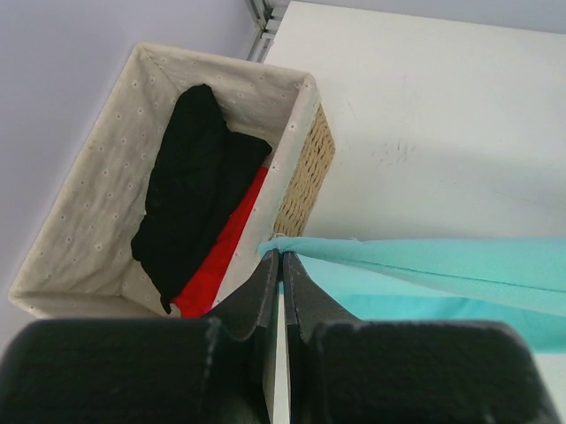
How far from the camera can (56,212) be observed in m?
0.406

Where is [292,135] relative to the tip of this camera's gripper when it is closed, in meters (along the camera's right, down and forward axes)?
(0.009, -0.100, 0.203)

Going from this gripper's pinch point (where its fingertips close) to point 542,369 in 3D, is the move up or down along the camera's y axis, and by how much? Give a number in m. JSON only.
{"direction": "down", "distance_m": 0.161}

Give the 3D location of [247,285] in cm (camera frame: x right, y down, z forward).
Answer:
(-1.1, 2.0, 10.2)

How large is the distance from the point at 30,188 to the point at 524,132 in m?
0.626

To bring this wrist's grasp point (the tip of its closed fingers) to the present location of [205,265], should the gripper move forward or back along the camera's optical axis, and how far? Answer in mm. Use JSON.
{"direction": "forward", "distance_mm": 311}

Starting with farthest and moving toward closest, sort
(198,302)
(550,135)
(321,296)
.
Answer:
1. (550,135)
2. (198,302)
3. (321,296)

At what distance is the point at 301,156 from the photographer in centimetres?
41.6

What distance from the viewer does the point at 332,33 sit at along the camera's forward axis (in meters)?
0.590

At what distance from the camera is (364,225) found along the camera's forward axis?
0.494 meters

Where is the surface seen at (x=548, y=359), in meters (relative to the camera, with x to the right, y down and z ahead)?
(0.309, 0.166, 0.402)

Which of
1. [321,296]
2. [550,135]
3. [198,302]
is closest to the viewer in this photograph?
[321,296]

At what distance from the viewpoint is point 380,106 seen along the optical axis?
0.535m

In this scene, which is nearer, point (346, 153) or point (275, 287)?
point (275, 287)

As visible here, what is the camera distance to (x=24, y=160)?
0.367m

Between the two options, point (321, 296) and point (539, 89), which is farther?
point (539, 89)

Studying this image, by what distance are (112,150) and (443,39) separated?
51.6cm

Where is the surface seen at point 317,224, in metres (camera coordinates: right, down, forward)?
(0.047, 0.011, 0.512)

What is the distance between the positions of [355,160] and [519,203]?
0.225 metres

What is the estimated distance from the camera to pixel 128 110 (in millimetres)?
451

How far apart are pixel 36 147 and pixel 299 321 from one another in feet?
1.374

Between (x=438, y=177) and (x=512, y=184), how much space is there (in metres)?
0.093

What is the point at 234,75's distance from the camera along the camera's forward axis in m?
0.419

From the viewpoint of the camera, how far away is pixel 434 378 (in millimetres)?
30

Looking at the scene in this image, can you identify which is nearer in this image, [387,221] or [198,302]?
[198,302]

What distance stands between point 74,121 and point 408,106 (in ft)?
1.491

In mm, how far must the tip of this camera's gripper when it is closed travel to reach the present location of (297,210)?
313
